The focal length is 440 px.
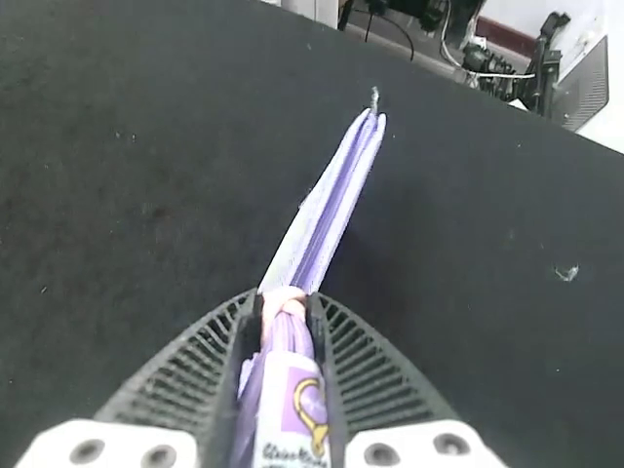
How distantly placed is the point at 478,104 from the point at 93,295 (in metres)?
0.377

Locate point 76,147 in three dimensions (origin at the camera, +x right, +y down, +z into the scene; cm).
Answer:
(-17.7, -6.5, 34.3)

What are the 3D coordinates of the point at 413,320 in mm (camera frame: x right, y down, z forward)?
(81, 67, 330)

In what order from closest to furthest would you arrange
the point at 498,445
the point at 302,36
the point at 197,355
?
the point at 197,355
the point at 498,445
the point at 302,36

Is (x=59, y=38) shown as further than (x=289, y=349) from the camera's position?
Yes

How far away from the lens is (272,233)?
0.340m

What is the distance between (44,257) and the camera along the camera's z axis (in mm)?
305

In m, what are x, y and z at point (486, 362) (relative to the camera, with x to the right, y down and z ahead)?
(0.132, 0.096, 0.326)

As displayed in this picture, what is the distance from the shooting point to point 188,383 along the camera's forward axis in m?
0.093

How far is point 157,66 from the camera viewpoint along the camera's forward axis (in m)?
0.381

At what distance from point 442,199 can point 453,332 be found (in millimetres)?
115

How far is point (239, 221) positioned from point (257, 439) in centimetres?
25.8

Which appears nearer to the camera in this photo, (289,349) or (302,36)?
(289,349)

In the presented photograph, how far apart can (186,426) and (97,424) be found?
0.015 meters

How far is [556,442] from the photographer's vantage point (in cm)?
30.7

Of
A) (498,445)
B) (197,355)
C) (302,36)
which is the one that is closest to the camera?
(197,355)

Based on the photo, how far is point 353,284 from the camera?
13.08 inches

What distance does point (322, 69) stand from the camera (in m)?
0.408

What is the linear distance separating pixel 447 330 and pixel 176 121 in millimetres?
271

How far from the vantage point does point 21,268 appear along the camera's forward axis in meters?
0.299

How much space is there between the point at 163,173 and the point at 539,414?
330 millimetres

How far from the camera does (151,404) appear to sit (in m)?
0.087

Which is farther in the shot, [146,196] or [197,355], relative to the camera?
[146,196]
